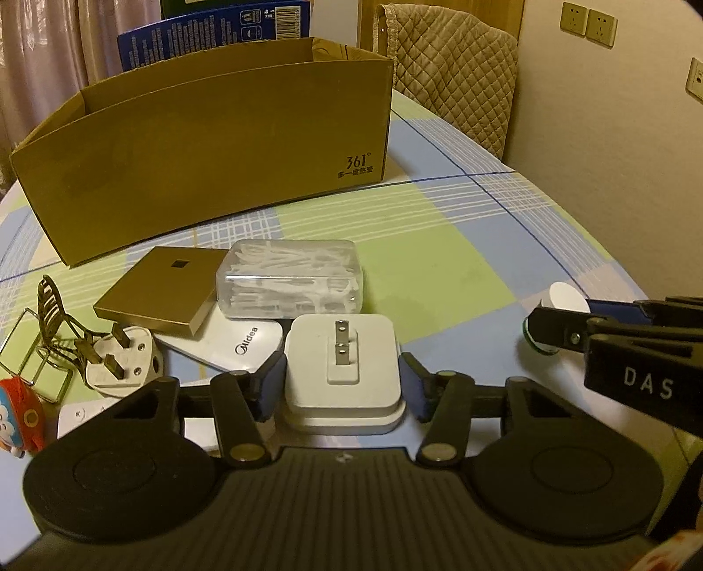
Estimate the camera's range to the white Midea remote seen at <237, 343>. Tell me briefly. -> Estimated at 7.0 inches.
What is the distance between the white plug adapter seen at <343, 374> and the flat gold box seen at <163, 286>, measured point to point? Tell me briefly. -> About 5.4 inches.
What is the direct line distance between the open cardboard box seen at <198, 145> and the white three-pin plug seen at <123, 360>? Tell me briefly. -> Best guess: 6.5 inches.
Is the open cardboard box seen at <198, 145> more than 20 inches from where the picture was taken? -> no
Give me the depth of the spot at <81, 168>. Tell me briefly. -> Depth: 7.2 inches.
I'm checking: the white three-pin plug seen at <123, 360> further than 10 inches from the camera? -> no
